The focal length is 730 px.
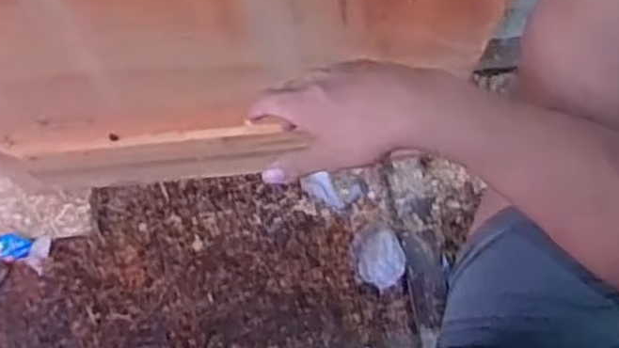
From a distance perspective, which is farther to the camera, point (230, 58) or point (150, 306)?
point (150, 306)

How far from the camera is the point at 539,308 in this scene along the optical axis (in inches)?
20.31

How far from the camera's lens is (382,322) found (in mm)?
1508

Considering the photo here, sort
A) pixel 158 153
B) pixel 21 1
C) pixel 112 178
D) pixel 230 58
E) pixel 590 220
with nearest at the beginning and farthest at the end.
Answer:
pixel 590 220 → pixel 21 1 → pixel 230 58 → pixel 158 153 → pixel 112 178

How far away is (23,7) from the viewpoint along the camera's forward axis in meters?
0.776

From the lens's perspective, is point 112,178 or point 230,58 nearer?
point 230,58

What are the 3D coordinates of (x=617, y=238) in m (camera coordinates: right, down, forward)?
(0.182, 0.038, 0.421)

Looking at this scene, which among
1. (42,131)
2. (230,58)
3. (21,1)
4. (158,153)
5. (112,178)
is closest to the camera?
(21,1)

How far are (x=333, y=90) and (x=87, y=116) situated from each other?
2.331 ft

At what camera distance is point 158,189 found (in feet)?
5.164

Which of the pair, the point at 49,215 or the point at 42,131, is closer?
the point at 42,131

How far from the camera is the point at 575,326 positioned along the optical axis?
0.500 m

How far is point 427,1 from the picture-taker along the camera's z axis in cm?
86.4

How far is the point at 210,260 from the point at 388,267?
0.378m

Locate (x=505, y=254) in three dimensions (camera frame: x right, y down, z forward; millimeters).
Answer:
(144, 59, 527)

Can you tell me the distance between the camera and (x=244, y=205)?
1.576m

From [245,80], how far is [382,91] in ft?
1.863

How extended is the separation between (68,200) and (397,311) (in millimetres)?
708

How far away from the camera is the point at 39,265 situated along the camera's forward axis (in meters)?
1.534

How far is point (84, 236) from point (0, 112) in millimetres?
493

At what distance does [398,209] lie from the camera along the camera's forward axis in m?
1.507

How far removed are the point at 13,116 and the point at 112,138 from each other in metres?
0.141

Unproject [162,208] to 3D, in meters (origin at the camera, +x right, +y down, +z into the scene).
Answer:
(-0.314, 0.074, 1.564)
